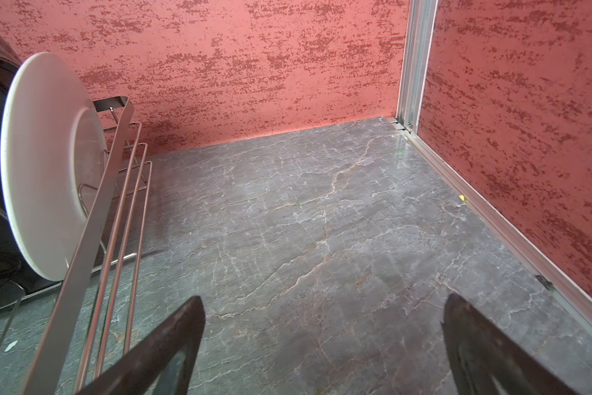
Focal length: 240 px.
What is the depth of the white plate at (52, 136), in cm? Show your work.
Real size ≈ 15.4 cm
Edges: (32, 268), (65, 63)
Size in pixels = √((65 − 32)² + (268 − 63)²) = 208 px
Depth = focal length × real size ÷ size in pixels = 240 × 15.4 ÷ 208 = 17.8 cm
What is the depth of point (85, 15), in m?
0.331
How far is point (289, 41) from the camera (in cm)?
40.1
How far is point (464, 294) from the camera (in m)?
0.207
